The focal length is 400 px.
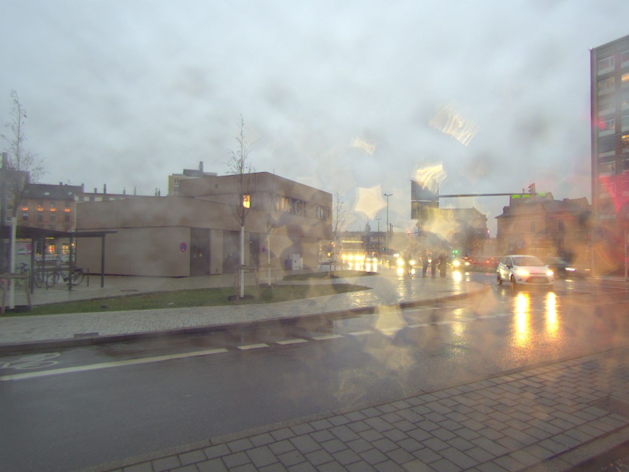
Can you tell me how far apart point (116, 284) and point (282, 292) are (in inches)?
355

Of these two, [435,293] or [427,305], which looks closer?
[427,305]

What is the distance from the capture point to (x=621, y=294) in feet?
81.2

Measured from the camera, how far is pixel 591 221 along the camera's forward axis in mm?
71355

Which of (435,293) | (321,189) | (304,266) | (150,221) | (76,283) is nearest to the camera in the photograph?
(435,293)

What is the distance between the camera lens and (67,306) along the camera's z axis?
1122 cm

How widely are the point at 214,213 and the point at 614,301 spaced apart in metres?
26.3

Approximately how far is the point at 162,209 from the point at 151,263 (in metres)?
3.11

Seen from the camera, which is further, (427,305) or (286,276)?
(286,276)

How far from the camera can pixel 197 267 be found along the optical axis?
25.2 m

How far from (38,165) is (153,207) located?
12659mm

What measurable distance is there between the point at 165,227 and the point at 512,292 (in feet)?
61.6

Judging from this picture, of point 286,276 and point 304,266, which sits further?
point 304,266

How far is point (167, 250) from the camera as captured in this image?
76.4 feet

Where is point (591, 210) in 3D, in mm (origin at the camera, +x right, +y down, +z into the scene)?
(50703, -4436, 71428)

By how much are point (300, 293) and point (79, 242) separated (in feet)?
65.7

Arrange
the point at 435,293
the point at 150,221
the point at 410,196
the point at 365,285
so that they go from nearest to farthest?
1. the point at 435,293
2. the point at 365,285
3. the point at 150,221
4. the point at 410,196

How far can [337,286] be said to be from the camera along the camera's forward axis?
17.0m

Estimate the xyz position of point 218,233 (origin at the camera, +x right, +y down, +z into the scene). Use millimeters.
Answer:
(-6283, -136, 26434)

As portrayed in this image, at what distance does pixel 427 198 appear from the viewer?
26022mm

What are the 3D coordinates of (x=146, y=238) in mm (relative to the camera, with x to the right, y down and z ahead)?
(-10032, 121, 24173)

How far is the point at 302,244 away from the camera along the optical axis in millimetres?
37310

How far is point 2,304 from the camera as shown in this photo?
10864 millimetres
